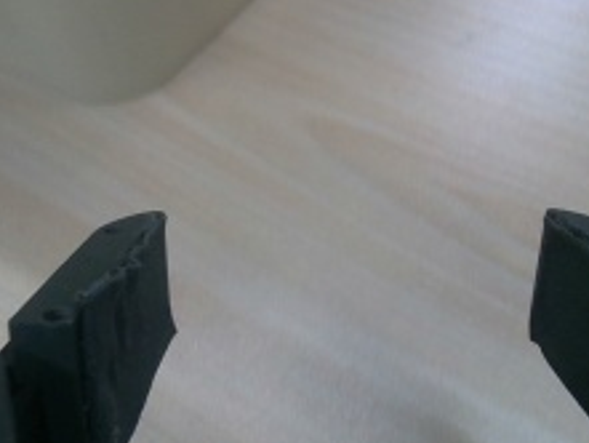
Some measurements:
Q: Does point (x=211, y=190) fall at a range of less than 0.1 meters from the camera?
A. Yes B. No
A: B
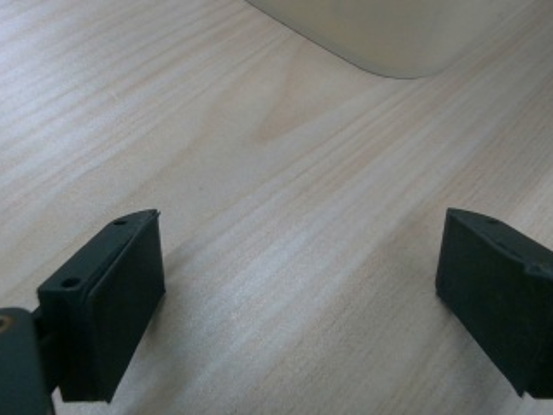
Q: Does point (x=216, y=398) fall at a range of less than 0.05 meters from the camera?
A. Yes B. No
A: B
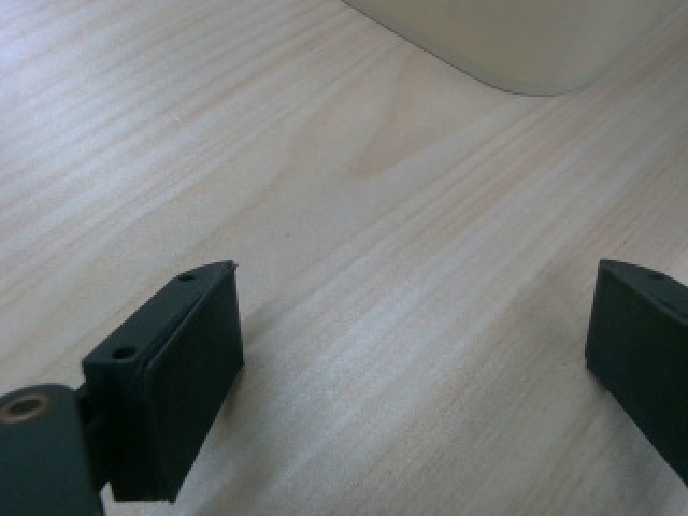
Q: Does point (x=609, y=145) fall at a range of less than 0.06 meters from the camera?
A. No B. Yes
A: A
